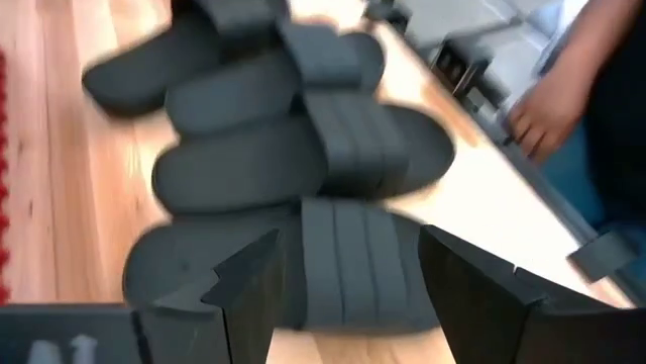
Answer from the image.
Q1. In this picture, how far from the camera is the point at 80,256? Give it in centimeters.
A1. roughly 26.4 cm

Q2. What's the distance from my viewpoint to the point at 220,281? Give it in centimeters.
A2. roughly 6.8 cm

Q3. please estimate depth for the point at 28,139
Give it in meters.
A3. roughly 0.321 m

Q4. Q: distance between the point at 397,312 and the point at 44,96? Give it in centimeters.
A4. roughly 41.6 cm

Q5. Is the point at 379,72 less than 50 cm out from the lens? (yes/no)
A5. yes

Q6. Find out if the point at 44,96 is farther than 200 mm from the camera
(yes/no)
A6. yes

